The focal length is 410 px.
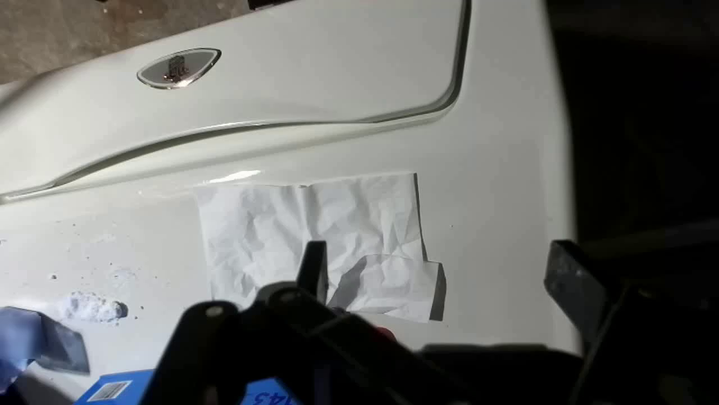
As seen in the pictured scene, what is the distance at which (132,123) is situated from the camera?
40.8 centimetres

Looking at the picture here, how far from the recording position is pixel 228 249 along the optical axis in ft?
1.34

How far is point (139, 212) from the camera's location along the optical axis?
41.4cm

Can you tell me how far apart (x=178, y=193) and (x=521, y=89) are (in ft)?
1.05

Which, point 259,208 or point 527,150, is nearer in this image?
point 527,150

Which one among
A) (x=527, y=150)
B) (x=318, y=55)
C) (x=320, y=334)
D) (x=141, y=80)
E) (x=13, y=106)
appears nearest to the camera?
(x=320, y=334)

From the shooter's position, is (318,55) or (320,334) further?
(318,55)

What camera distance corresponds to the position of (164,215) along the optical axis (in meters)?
0.41

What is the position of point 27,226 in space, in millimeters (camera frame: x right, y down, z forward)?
(-363, 22, 446)

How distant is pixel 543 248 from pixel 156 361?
43.9 centimetres

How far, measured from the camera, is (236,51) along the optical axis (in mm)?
384

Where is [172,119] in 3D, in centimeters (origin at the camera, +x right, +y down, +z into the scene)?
(-18.2, -8.2, 39.4)

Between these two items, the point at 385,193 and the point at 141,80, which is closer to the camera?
the point at 385,193

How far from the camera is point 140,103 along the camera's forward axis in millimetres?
409

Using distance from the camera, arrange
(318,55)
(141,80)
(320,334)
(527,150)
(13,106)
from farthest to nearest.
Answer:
(13,106) → (141,80) → (318,55) → (527,150) → (320,334)

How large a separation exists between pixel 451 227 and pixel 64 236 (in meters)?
0.40

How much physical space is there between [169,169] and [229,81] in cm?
10.4

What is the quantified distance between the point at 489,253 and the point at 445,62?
0.16 m

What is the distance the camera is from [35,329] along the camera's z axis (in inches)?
18.66

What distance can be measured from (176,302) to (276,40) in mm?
293

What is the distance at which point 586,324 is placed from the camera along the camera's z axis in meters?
0.13

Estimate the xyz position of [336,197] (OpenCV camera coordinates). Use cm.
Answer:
(-2.3, -0.8, 36.6)

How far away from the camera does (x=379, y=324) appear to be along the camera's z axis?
1.336 feet
